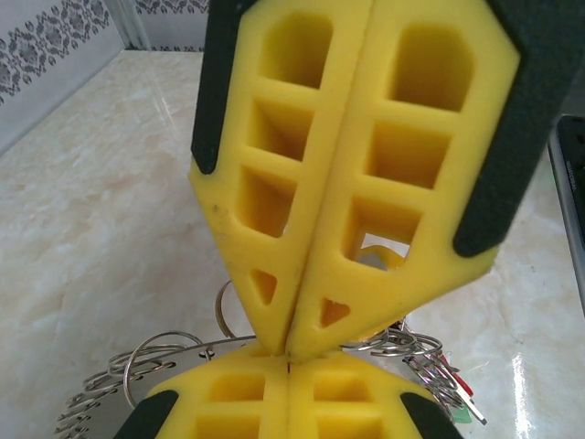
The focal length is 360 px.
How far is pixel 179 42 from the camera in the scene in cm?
74.1

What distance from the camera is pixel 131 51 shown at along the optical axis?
0.696 metres

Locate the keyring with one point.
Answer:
(155, 368)

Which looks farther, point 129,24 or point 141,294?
point 129,24

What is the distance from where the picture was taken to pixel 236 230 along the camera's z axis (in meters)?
0.062

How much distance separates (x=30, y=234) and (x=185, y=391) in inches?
17.22

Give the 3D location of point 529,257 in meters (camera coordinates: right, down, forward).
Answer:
(0.215, 0.031, 0.315)

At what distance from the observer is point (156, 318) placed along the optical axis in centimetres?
32.0

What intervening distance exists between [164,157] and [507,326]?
1.368 ft

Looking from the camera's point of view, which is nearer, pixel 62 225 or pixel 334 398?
pixel 334 398

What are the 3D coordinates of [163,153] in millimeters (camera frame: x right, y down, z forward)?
(-163, -91, 473)

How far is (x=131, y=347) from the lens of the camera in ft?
0.999

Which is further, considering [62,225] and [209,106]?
[62,225]

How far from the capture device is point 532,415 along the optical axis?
9.44 inches

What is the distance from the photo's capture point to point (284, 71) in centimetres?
6.1

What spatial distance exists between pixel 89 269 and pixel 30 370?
0.101 metres

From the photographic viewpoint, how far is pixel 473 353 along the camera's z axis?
0.269 meters

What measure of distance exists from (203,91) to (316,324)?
43mm
